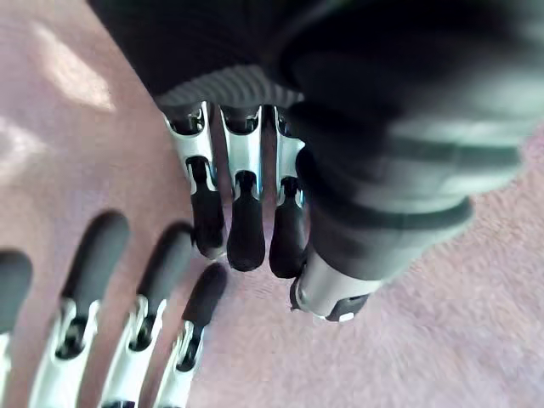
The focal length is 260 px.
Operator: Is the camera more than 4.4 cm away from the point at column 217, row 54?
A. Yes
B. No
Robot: A.
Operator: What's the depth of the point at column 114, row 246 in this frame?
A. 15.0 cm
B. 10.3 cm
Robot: B.
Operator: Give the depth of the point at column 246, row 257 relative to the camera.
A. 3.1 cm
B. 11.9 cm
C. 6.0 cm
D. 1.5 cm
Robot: B.
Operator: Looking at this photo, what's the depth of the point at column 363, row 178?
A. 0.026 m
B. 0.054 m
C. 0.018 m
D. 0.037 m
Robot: B.
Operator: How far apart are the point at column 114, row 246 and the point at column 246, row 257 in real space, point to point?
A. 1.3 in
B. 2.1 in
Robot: B.
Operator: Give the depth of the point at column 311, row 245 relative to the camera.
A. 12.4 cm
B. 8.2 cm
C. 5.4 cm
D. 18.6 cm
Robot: B.
